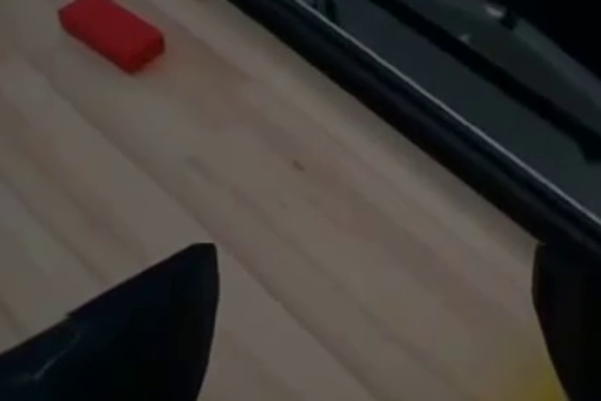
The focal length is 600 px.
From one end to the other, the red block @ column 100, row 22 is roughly 64mm.
